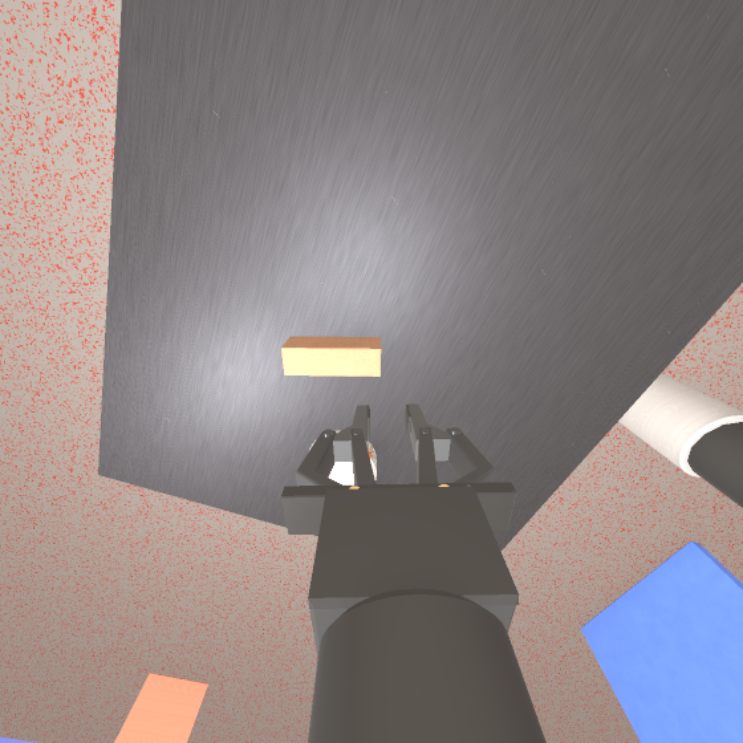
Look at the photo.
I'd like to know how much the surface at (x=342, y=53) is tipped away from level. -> 0°
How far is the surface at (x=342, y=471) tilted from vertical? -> 90°
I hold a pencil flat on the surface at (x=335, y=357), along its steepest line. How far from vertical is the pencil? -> 90°
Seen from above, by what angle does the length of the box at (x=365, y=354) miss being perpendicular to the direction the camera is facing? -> 1°
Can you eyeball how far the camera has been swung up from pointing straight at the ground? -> 24°
